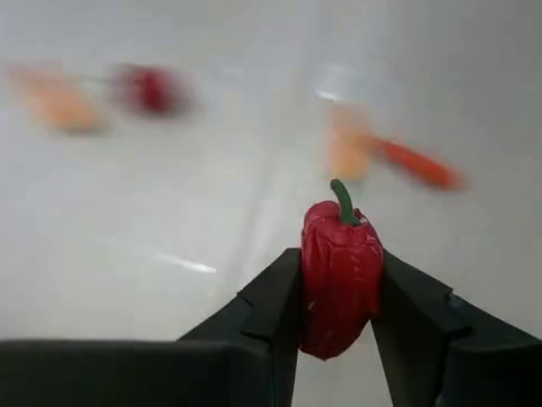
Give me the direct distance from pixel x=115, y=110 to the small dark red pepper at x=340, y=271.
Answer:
~0.221 m
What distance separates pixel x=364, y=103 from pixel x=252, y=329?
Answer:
Looks like 0.205 m.
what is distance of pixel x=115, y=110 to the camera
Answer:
Maybe 0.253 m.
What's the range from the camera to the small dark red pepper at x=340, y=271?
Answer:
Around 0.085 m.
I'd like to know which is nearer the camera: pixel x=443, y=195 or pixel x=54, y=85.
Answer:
Should be pixel x=443, y=195.
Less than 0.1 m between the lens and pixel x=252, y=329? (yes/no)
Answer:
Yes
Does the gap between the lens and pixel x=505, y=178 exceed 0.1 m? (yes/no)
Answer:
Yes
